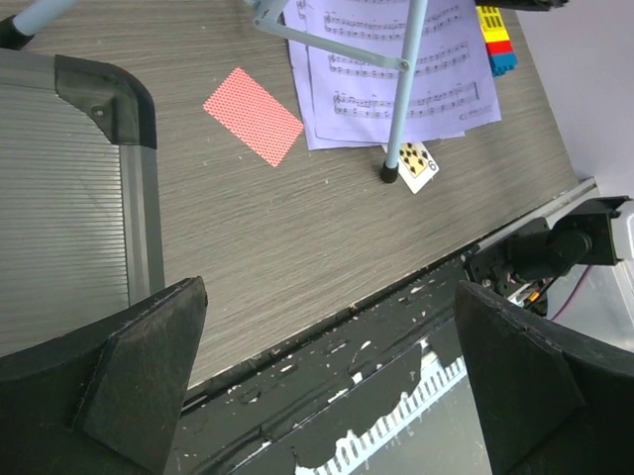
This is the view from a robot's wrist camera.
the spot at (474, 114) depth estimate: 18 inches
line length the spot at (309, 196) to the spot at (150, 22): 8 inches
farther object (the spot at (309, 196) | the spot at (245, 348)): the spot at (309, 196)
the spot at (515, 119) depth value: 26 inches
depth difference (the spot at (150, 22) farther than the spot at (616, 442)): 13 inches
